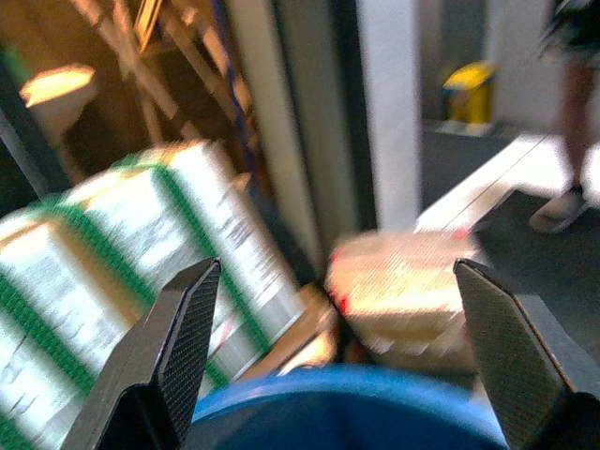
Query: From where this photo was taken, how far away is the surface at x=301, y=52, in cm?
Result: 84.7
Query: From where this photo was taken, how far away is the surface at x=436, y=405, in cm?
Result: 19.0
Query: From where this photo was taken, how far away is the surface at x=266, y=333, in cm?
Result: 29.4
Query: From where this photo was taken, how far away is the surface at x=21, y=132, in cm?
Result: 36.3
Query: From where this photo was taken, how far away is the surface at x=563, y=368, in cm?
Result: 6.7
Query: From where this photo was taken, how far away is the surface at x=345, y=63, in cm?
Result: 88.0
